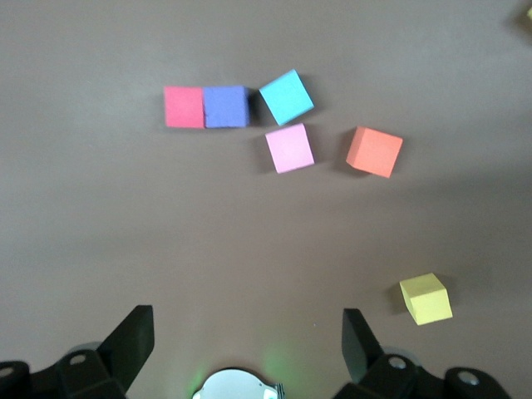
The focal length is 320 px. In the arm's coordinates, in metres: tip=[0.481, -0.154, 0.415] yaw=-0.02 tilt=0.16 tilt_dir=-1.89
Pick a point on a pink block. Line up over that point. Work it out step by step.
Pink block: at (288, 145)
Spot straight below the gripper: (273, 181)
Gap right in the image ~ 0.027 m
Gap up in the image ~ 0.067 m
Image right, in the arm's axes = (cos(yaw), sin(yaw)) = (cos(-0.02), sin(-0.02)) = (1.000, -0.020)
Image up, in the arm's axes = (-sin(yaw), cos(yaw)) = (0.020, 1.000)
Move = gap right * image right + gap up * image up = 0.027 * (1.000, -0.020) + 0.067 * (0.020, 1.000) = (0.028, 0.066) m
Target = tip + move = (0.481, -0.154) + (0.028, 0.066) = (0.509, -0.088) m
Distance to move = sqrt(0.028**2 + 0.066**2) = 0.072 m
Lined up before moving (within 0.02 m)? 0.072 >= 0.02, so no
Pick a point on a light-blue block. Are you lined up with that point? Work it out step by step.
Light-blue block: at (287, 99)
Spot straight below the gripper: (273, 181)
Gap right in the image ~ 0.024 m
Gap up in the image ~ 0.136 m
Image right, in the arm's axes = (cos(yaw), sin(yaw)) = (cos(-0.02), sin(-0.02)) = (1.000, -0.020)
Image up, in the arm's axes = (-sin(yaw), cos(yaw)) = (0.020, 1.000)
Move = gap right * image right + gap up * image up = 0.024 * (1.000, -0.020) + 0.136 * (0.020, 1.000) = (0.027, 0.136) m
Target = tip + move = (0.481, -0.154) + (0.027, 0.136) = (0.508, -0.018) m
Distance to move = sqrt(0.027**2 + 0.136**2) = 0.139 m
Lined up (within 0.02 m)? 0.139 >= 0.02, so no
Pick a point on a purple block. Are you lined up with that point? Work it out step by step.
Purple block: at (226, 105)
Spot straight below the gripper: (273, 181)
Gap right in the image ~ -0.066 m
Gap up in the image ~ 0.128 m
Image right, in the arm's axes = (cos(yaw), sin(yaw)) = (cos(-0.02), sin(-0.02)) = (1.000, -0.020)
Image up, in the arm's axes = (-sin(yaw), cos(yaw)) = (0.020, 1.000)
Move = gap right * image right + gap up * image up = -0.066 * (1.000, -0.020) + 0.128 * (0.020, 1.000) = (-0.063, 0.129) m
Target = tip + move = (0.481, -0.154) + (-0.063, 0.129) = (0.418, -0.025) m
Distance to move = sqrt((-0.063)**2 + 0.129**2) = 0.144 m
Lined up (within 0.02 m)? 0.144 >= 0.02, so no
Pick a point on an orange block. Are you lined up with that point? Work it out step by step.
Orange block: at (374, 151)
Spot straight below the gripper: (273, 181)
Gap right in the image ~ 0.157 m
Gap up in the image ~ 0.056 m
Image right, in the arm's axes = (cos(yaw), sin(yaw)) = (cos(-0.02), sin(-0.02)) = (1.000, -0.020)
Image up, in the arm's axes = (-sin(yaw), cos(yaw)) = (0.020, 1.000)
Move = gap right * image right + gap up * image up = 0.157 * (1.000, -0.020) + 0.056 * (0.020, 1.000) = (0.158, 0.053) m
Target = tip + move = (0.481, -0.154) + (0.158, 0.053) = (0.639, -0.101) m
Distance to move = sqrt(0.158**2 + 0.053**2) = 0.167 m
Lined up (within 0.02 m)? 0.167 >= 0.02, so no
